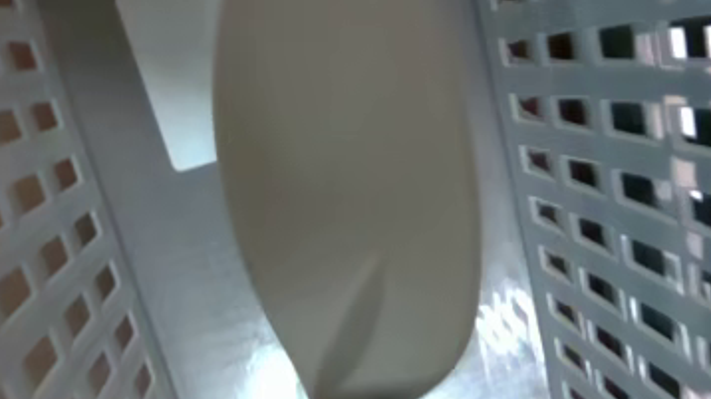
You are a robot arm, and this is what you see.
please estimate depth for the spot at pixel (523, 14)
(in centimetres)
About 14.6 centimetres.

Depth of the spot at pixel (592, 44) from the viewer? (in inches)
About 4.8 inches.

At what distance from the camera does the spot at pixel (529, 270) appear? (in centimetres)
About 18.2 centimetres.

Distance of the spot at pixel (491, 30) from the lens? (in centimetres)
About 16.1 centimetres.

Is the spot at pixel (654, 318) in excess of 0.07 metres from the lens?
Yes.

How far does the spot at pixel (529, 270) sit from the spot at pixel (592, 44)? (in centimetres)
About 7.7 centimetres.

